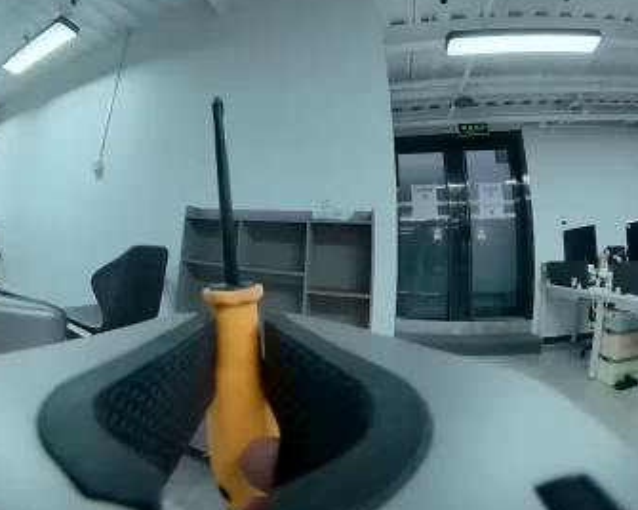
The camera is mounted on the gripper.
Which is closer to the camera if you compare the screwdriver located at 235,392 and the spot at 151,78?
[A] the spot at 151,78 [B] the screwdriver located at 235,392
B
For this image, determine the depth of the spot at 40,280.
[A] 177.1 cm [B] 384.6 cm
A
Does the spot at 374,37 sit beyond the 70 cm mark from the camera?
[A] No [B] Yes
B
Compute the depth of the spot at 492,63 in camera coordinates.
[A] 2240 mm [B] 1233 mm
A
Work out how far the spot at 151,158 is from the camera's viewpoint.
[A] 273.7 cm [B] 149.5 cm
B
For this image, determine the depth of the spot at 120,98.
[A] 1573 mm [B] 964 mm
A
